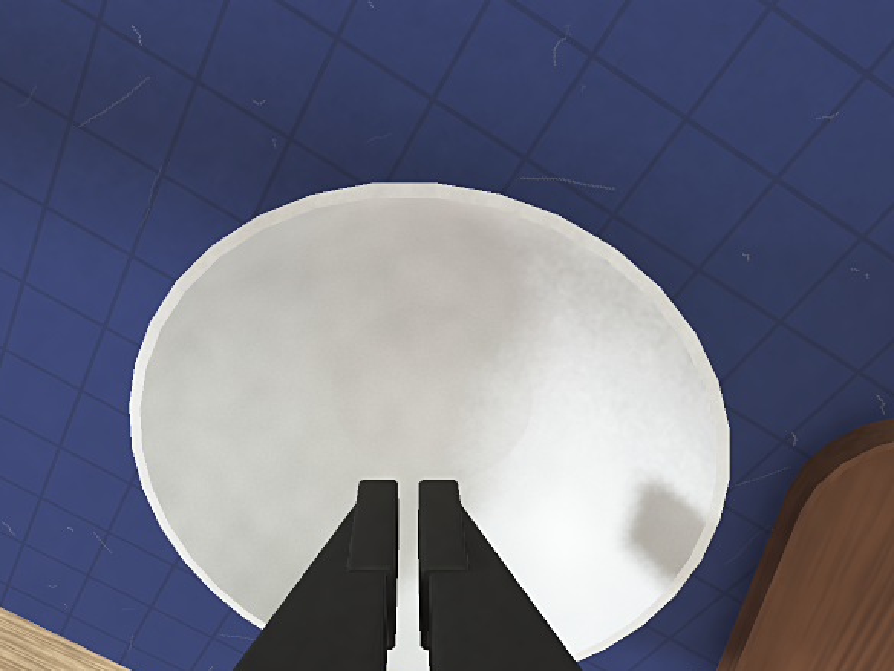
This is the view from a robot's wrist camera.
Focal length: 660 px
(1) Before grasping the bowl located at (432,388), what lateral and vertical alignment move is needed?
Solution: 0.008 m right, 0.014 m up
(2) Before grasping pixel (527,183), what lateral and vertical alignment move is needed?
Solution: 0.033 m right, 0.078 m up
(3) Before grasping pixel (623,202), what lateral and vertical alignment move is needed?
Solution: 0.059 m right, 0.073 m up
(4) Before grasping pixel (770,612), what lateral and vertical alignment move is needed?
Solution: 0.130 m right, 0.070 m down
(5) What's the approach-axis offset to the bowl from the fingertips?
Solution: 0.053 m
